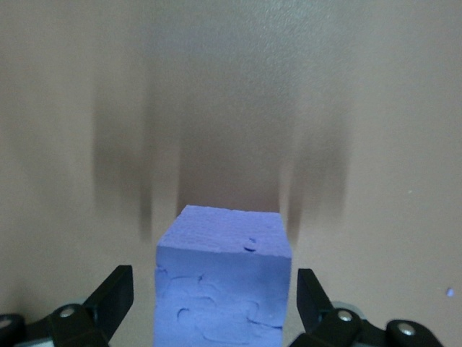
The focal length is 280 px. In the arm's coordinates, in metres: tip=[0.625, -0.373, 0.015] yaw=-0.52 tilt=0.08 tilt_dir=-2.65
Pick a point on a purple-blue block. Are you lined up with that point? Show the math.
Purple-blue block: pixel (224, 259)
Going straight down, the gripper lands at: (215, 282)
Error right in the picture ≈ 0.009 m
Error up in the picture ≈ 0.033 m
Picture right, in the arm's axes = (cos(yaw), sin(yaw)) = (cos(-0.52), sin(-0.52)) = (0.868, -0.497)
Picture up, in the arm's axes = (-sin(yaw), cos(yaw)) = (0.497, 0.868)
Move = error right * picture right + error up * picture up = 0.009 * (0.868, -0.497) + 0.033 * (0.497, 0.868) = (0.024, 0.024) m
Goal = tip + move = (0.625, -0.373) + (0.024, 0.024) = (0.649, -0.349) m
Length of the move = sqrt(0.024^2 + 0.024^2) = 0.034 m
Lined up (within 0.02 m)? 0.034 >= 0.02, so no
